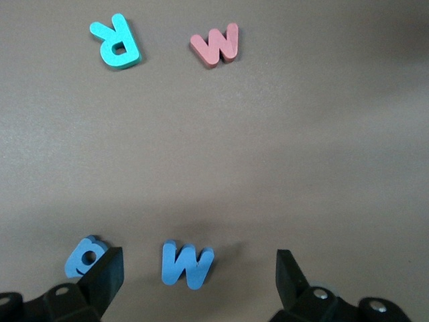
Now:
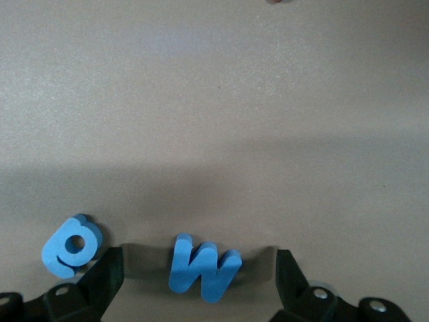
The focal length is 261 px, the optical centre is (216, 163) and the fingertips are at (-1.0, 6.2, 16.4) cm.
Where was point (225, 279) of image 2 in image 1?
[203, 270]
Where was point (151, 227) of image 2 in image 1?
[144, 238]
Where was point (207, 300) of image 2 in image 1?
[192, 287]
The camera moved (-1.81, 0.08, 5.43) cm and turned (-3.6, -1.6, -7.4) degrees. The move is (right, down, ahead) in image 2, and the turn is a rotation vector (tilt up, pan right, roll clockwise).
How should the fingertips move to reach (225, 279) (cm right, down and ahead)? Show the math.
In image 1: (203, 270)
Lens distortion: small
Without the rotation = (203, 270) rotated by (3.6, 1.6, 7.4) degrees = (198, 249)
Disparity in y = 249 - 279 = -30 px
Pixels from centre = 249 - 163 = 86 px
Depth = (focal length * move down - pixels from centre * move ahead) / disparity = (261 * 0.08 - 86 * 5.43) / (-30) = (20.88 - 466.98) / (-30) = -446.1 / (-30) = 14.9 cm
Right of the camera = (x - centre x) * depth / focal length = (225 - 216) * 14.9 / 261 = 0.5 cm
Down from the camera = (y - centre y) * depth / focal length = (279 - 163) * 14.9 / 261 = 6.6 cm
From the fingertips = (right, down, depth) - fingertips = (0.5, 6.6, 14.9) - (-1.0, 6.2, 16.4) = (1.5, 0.4, -1.5) cm
Between the fingers? yes
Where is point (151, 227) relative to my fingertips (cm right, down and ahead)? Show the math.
In image 1: (144, 238)
Lens distortion: small
Without the rotation = (144, 238) rotated by (3.6, 1.6, 7.4) degrees = (145, 211)
Disparity in y = 211 - 227 = -16 px
Pixels from centre = 211 - 163 = 48 px
Depth = (focal length * move down - pixels from centre * move ahead) / disparity = (261 * 0.08 - 48 * 5.43) / (-16) = (20.88 - 260.64) / (-16) = -239.76 / (-16) = 15.0 cm
Right of the camera = (x - centre x) * depth / focal length = (151 - 216) * 15.0 / 261 = -3.7 cm
Down from the camera = (y - centre y) * depth / focal length = (227 - 163) * 15.0 / 261 = 3.7 cm
From the fingertips = (right, down, depth) - fingertips = (-3.7, 3.7, 15.0) - (-1.0, 6.2, 16.4) = (-2.7, -2.5, -1.4) cm
Between the fingers? no
